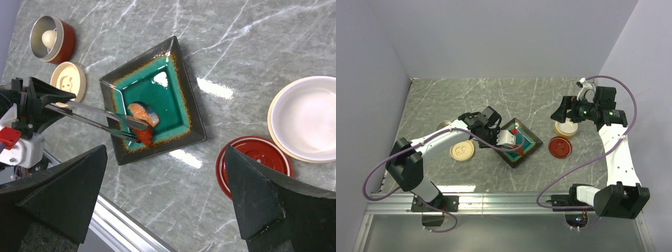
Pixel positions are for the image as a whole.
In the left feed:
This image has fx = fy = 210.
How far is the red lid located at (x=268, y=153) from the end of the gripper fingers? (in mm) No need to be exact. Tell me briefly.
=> About 243 mm straight-line.
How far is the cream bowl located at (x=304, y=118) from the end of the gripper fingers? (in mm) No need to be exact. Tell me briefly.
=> About 254 mm straight-line.
